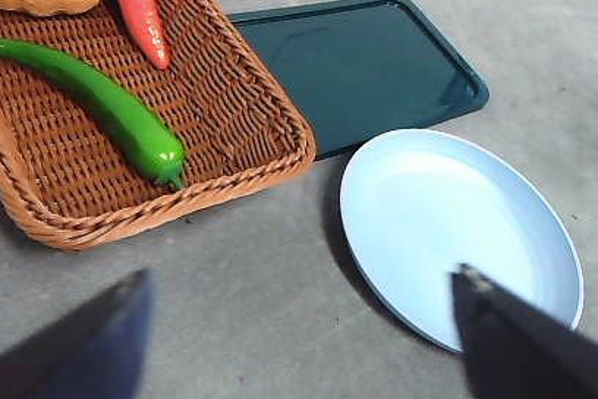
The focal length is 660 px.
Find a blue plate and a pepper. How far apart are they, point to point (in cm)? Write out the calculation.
Blue plate: at (459, 232), depth ~ 52.1 cm
Pepper: at (96, 100), depth ~ 42.7 cm
Difference across the image ~ 27.2 cm
Depth difference = 52.1 - 42.7 = 9.4 cm
Distance = sqrt(difference across the image**2 + depth difference**2) = sqrt(27.2**2 + 9.4**2) = 28.8 cm
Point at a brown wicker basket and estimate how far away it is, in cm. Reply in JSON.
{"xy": [235, 103], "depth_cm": 46.5}
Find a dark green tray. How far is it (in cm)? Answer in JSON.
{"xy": [361, 69], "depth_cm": 60.1}
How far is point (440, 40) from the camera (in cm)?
67.2
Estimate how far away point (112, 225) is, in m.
0.345
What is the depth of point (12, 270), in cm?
37.5
